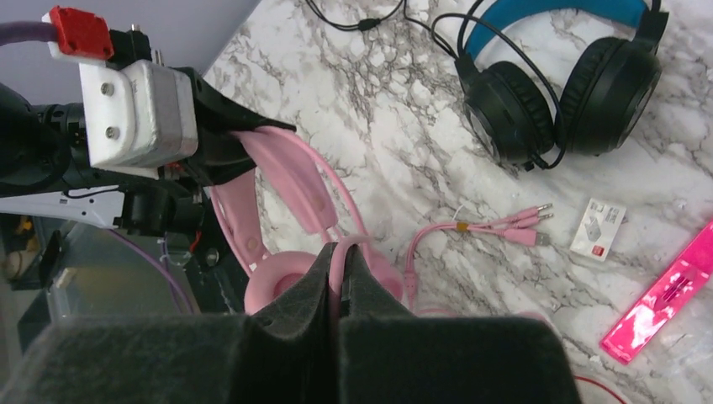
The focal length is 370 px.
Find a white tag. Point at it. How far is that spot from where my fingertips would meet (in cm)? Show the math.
Where the fingertips would meet: at (345, 250), depth ≈ 14.9 cm
White tag: at (599, 227), depth ≈ 34.0 cm
Forward = object depth - fingertip depth = 34.0 - 14.9 = 19.1 cm
Right of the fingertips ≈ 23.2 cm
Down from the fingertips ≈ 0.3 cm
Total distance = √(forward² + right² + down²) = √(19.1² + 23.2² + 0.3²) = 30.1 cm
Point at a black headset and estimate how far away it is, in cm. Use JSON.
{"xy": [573, 76], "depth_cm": 29.8}
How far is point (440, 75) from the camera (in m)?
0.462
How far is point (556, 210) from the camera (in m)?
0.374
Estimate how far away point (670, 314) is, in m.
0.309
